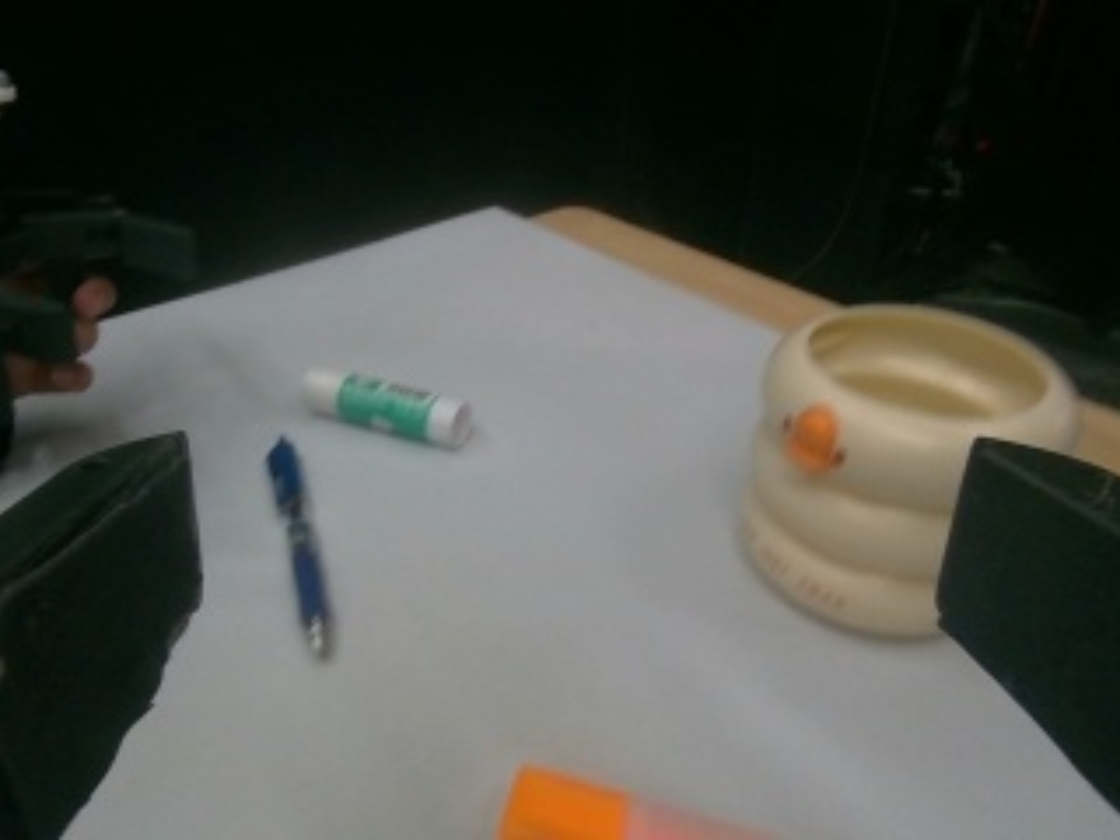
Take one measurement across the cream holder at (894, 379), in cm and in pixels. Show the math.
Physical size: about 12.9 cm
Edge pixels: (783, 590), (978, 320)
Size in pixels = sqrt((978 - 783)^2 + (590 - 320)^2) = 333 px
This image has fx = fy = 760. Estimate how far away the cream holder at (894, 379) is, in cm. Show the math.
Depth = focal length * physical size / size in pixels = 760 * 12.9 / 333 = 29.4 cm
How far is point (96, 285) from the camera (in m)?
0.382
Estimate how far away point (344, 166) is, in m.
1.165
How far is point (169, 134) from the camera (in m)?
0.956
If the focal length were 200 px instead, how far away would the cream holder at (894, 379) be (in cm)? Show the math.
Depth = focal length * physical size / size in pixels = 200 * 12.9 / 333 = 7.7 cm
